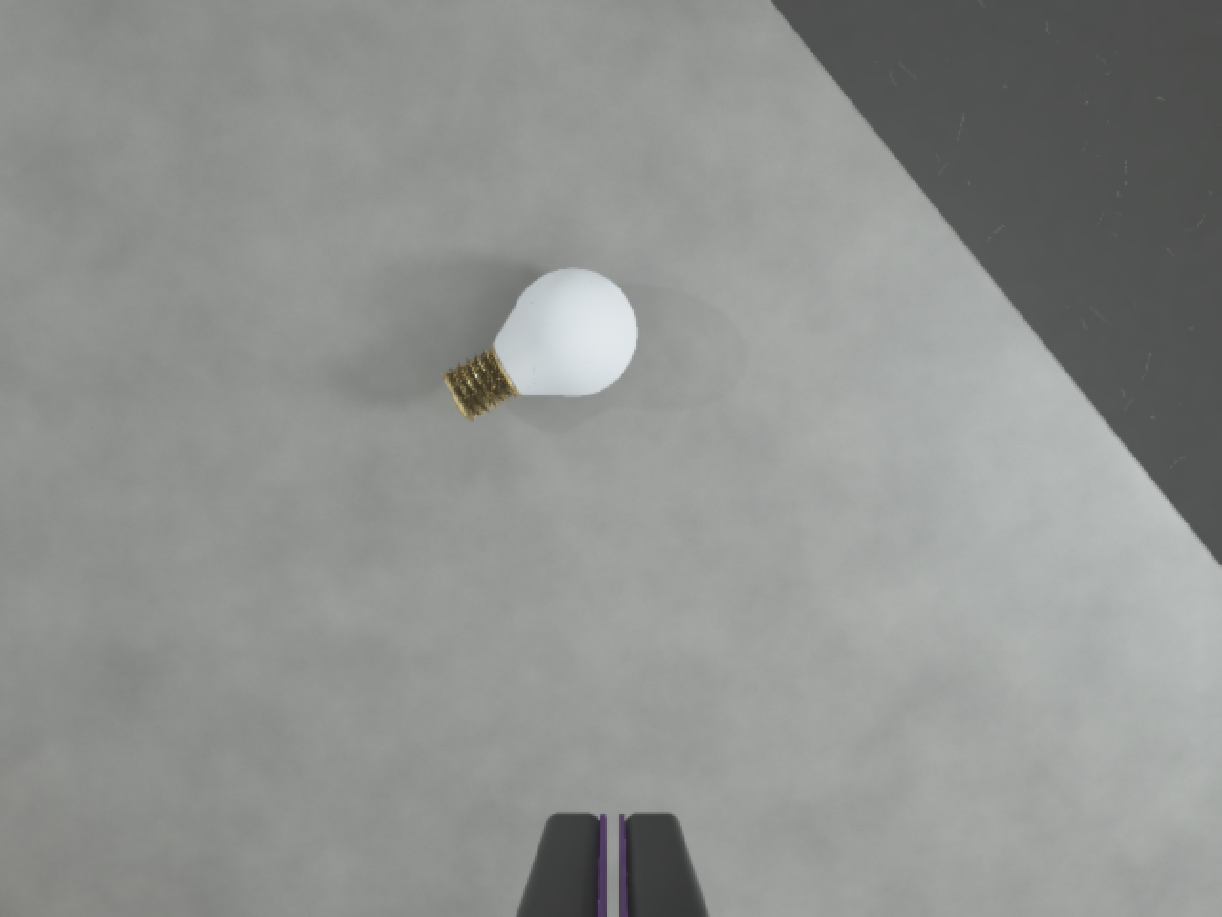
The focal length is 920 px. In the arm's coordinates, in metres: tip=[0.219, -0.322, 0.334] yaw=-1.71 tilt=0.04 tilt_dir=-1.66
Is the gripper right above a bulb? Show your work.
Bulb: at (550, 344)
Spot straight below the gripper: (578, 437)
Gap right in the picture ~ -0.010 m
Gap up in the picture ~ 0.045 m
Picture right, in the arm's axes = (cos(yaw), sin(yaw)) = (cos(-1.71), sin(-1.71)) = (-0.139, -0.990)
Picture up, in the arm's axes = (-sin(yaw), cos(yaw)) = (0.990, -0.139)
Move = gap right * picture right + gap up * picture up = -0.010 * (-0.139, -0.990) + 0.045 * (0.990, -0.139) = (0.046, 0.004) m
Target = tip + move = (0.219, -0.322) + (0.046, 0.004) = (0.265, -0.318) m
Distance to move = sqrt(0.046**2 + 0.004**2) = 0.046 m
Lined up (within 0.02 m)? 0.046 >= 0.02, so no
